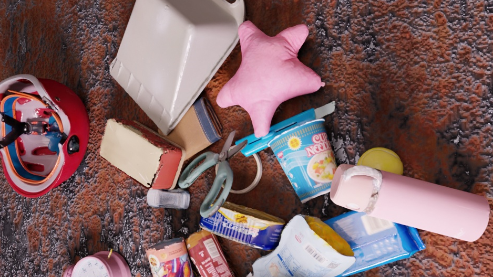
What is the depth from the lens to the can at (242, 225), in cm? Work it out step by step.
Edge pixels: (200, 218), (278, 243)
Actual size across the line of sight ≈ 13.7 cm
Apparent size = sqrt((278 - 200)^2 + (243 - 218)^2) = 82 px
Focal length ≈ 480 px
Distance from the camera = focal length * actual size / apparent size = 480 * 13.7 / 82 = 80.2 cm
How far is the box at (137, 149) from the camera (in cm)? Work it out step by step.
Edge pixels: (104, 132), (178, 176)
Actual size across the line of sight ≈ 16.0 cm
Apparent size = sqrt((178 - 104)^2 + (176 - 132)^2) = 86 px
Distance from the camera = focal length * actual size / apparent size = 480 * 16.0 / 86 = 89.3 cm
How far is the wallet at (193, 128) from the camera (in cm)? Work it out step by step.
Edge pixels: (166, 138), (210, 102)
Actual size across the line of sight ≈ 10.4 cm
Apparent size = sqrt((210 - 166)^2 + (138 - 102)^2) = 57 px
Distance from the camera = focal length * actual size / apparent size = 480 * 10.4 / 57 = 87.6 cm
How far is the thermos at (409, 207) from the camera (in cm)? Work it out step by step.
Edge pixels: (331, 182), (488, 222)
Actual size across the line of sight ≈ 21.8 cm
Apparent size = sqrt((488 - 331)^2 + (222 - 182)^2) = 162 px
Distance from the camera = focal length * actual size / apparent size = 480 * 21.8 / 162 = 64.6 cm
